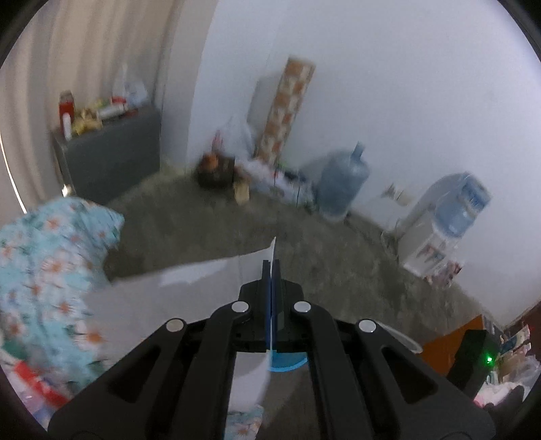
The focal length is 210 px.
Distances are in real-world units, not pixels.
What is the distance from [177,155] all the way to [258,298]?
1270 millimetres

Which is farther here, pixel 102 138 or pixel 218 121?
pixel 218 121

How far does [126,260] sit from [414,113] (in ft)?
5.415

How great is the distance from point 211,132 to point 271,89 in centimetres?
50.8

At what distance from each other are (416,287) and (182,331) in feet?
4.837

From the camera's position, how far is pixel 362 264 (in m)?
1.080

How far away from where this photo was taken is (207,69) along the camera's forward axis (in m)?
0.833

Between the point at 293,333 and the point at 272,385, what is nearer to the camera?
the point at 293,333

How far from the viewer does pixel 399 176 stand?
114.3 centimetres

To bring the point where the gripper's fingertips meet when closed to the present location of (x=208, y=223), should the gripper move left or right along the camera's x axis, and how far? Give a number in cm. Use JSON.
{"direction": "left", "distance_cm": 30.2}

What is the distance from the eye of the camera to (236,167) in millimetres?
1164

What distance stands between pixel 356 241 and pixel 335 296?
1.477 feet

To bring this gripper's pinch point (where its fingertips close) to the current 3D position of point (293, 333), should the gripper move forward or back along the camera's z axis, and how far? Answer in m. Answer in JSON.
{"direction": "back", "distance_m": 0.060}

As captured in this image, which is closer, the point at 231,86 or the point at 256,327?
the point at 256,327

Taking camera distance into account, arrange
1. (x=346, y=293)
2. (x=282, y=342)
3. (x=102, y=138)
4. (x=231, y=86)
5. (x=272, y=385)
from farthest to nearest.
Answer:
(x=231, y=86), (x=346, y=293), (x=102, y=138), (x=272, y=385), (x=282, y=342)

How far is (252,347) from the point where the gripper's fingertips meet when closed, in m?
0.066

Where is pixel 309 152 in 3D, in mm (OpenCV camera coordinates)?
(259, -427, 1353)

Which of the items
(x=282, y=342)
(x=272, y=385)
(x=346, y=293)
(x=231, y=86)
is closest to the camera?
(x=282, y=342)

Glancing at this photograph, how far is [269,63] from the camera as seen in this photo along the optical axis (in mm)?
1133

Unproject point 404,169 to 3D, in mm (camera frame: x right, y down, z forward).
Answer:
(845, -294, 1100)

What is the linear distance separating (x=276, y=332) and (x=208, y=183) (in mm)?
1121

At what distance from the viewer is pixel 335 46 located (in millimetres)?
897

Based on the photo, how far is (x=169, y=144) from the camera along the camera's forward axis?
112.4 cm

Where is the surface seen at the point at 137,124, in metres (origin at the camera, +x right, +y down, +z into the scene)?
(-0.637, -0.433, 0.771)

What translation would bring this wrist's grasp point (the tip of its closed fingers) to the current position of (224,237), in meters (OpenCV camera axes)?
(-0.217, 0.064, 0.820)

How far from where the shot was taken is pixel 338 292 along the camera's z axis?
35.72 inches

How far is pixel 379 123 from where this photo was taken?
1.040 metres
